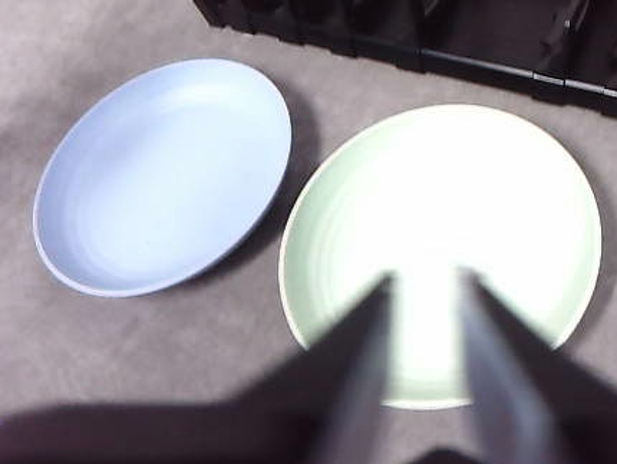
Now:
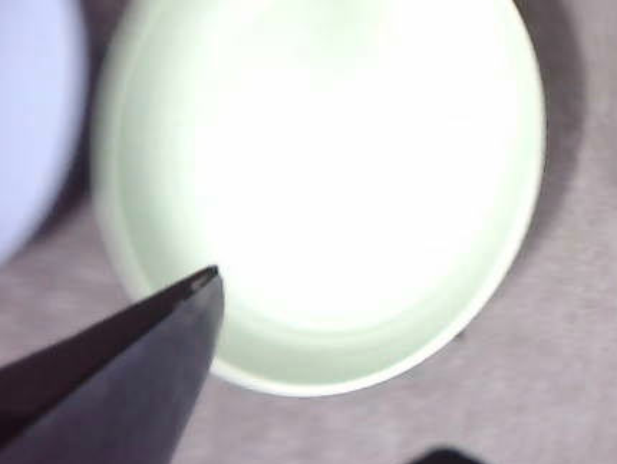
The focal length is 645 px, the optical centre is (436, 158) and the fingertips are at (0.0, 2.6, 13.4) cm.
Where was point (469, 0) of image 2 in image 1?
[557, 188]
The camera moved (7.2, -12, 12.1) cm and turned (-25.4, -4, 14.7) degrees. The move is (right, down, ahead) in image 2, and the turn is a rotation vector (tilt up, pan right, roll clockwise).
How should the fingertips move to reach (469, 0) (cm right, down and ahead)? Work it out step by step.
Same point in image 1: (557, 188)
Lens distortion: small
Corrected for the turn = (557, 188) rotated by (25.4, 4, -14.7) degrees = (583, -155)
Parallax in y = -155 - 0 = -155 px
Pixels from centre = -155 - 158 = -313 px
Depth = (focal length × move down - pixels from centre × move ahead) / parallax = (645 × (-12) - (-313) × 12.1) / (-155) = (-7740 - (-3787.3)) / (-155) = -3952.7 / (-155) = 25.5 cm
Right of the camera = (x - centre x) × depth / focal length = (469 - 436) × 25.5 / 645 = 1.3 cm
Down from the camera = (y - centre y) × depth / focal length = (0 - 158) × 25.5 / 645 = -6.2 cm
Offset = (right, down, depth) - fingertips = (1.3, -6.2, 25.5) - (0.0, 2.6, 13.4) = (1.3, -8.8, 12.1) cm
Is that point where the fingertips would close? no
